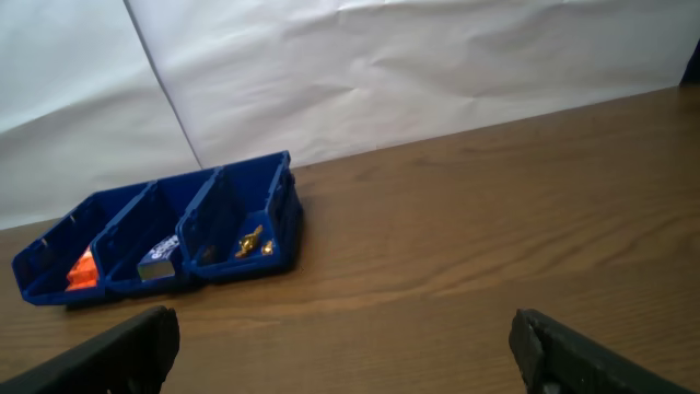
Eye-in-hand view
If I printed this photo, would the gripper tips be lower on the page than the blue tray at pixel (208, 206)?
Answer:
Yes.
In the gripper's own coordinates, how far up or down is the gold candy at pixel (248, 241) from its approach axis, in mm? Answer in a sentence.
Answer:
The gripper's vertical error to the gold candy at pixel (248, 241), expressed in its own frame, is 170 mm down.
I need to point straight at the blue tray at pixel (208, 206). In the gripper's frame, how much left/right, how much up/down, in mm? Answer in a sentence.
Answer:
In gripper coordinates, pointing the fingers straight at the blue tray at pixel (208, 206) calls for a shift of 167 mm left and 128 mm down.
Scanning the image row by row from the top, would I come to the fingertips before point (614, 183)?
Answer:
No.
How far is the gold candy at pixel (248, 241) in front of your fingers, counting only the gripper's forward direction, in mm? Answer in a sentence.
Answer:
To be level with the gold candy at pixel (248, 241), the gripper must still advance 275 mm.
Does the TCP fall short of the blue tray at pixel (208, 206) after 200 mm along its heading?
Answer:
Yes
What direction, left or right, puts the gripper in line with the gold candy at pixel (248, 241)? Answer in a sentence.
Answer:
Relative to the gripper, the gold candy at pixel (248, 241) is on the left.
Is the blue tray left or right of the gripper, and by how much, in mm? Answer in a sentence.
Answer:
The side-to-side move that centers the gripper on the blue tray is 167 mm left.
